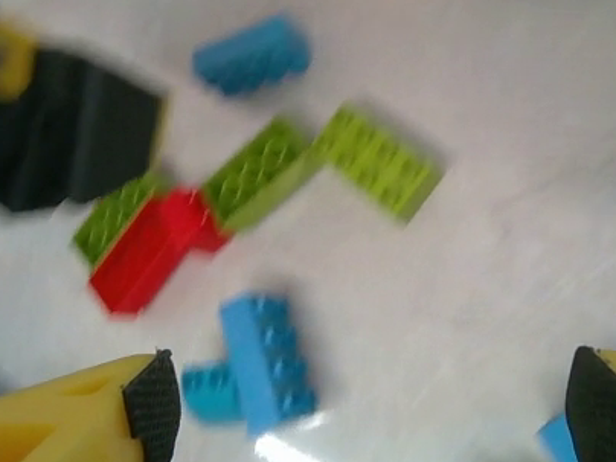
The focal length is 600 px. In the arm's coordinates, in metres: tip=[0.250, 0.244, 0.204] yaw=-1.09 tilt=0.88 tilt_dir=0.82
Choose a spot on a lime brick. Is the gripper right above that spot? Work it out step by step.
Lime brick: pixel (116, 209)
Going straight down, the gripper lands at: (537, 380)
Gap right in the image ≈ -0.232 m
Gap up in the image ≈ 0.098 m
Image right, in the arm's axes = (cos(yaw), sin(yaw)) = (cos(-1.09), sin(-1.09)) = (0.462, -0.887)
Image up, in the arm's axes = (-sin(yaw), cos(yaw)) = (0.887, 0.462)
Move = gap right · image right + gap up · image up = -0.232 · (0.462, -0.887) + 0.098 · (0.887, 0.462) = (-0.020, 0.251) m
Goal = tip + move = (0.250, 0.244) + (-0.020, 0.251) = (0.230, 0.495) m
Length of the move = √((-0.020)² + 0.251²) = 0.252 m
Lined up (within 0.02 m)? 0.252 ≥ 0.02, so no
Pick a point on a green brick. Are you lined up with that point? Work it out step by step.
Green brick: pixel (374, 156)
Going straight down, the gripper lands at: (537, 380)
Gap right in the image ≈ -0.065 m
Gap up in the image ≈ 0.106 m
Image right, in the arm's axes = (cos(yaw), sin(yaw)) = (cos(-1.09), sin(-1.09)) = (0.462, -0.887)
Image up, in the arm's axes = (-sin(yaw), cos(yaw)) = (0.887, 0.462)
Move = gap right · image right + gap up · image up = -0.065 · (0.462, -0.887) + 0.106 · (0.887, 0.462) = (0.064, 0.107) m
Goal = tip + move = (0.250, 0.244) + (0.064, 0.107) = (0.314, 0.351) m
Length of the move = √(0.064² + 0.107²) = 0.125 m
Lined up (within 0.02 m)? 0.125 ≥ 0.02, so no
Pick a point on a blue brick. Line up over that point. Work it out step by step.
Blue brick: pixel (269, 368)
Going straight down, the gripper lands at: (537, 380)
Gap right in the image ≈ -0.117 m
Gap up in the image ≈ 0.007 m
Image right, in the arm's axes = (cos(yaw), sin(yaw)) = (cos(-1.09), sin(-1.09)) = (0.462, -0.887)
Image up, in the arm's axes = (-sin(yaw), cos(yaw)) = (0.887, 0.462)
Move = gap right · image right + gap up · image up = -0.117 · (0.462, -0.887) + 0.007 · (0.887, 0.462) = (-0.048, 0.107) m
Goal = tip + move = (0.250, 0.244) + (-0.048, 0.107) = (0.202, 0.351) m
Length of the move = √((-0.048)² + 0.107²) = 0.117 m
Already lined up (within 0.02 m)? 0.117 ≥ 0.02, so no
